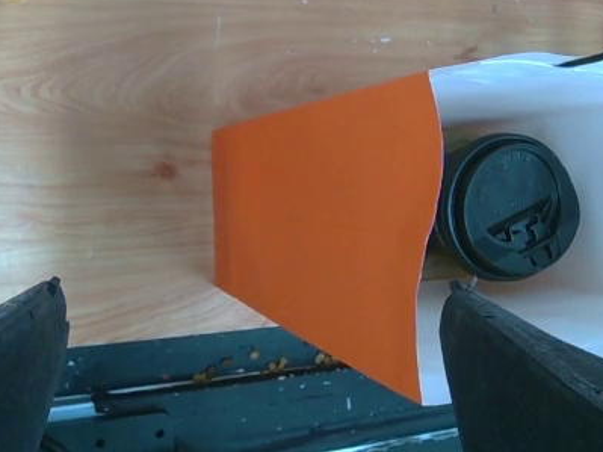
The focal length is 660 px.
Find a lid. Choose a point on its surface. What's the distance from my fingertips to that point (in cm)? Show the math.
Where the fingertips would meet: at (253, 293), depth: about 14.9 cm
Lid: at (508, 218), depth: about 38.4 cm
Forward = object depth - fingertip depth = 38.4 - 14.9 = 23.5 cm
Right of the fingertips: about 14.8 cm
Down from the fingertips: about -1.6 cm
Distance = sqrt(forward^2 + right^2 + down^2) = sqrt(23.5^2 + 14.8^2 + (-1.6)^2) = 27.8 cm
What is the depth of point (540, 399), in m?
0.097
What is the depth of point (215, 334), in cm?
48.1
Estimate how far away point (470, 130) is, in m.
0.401
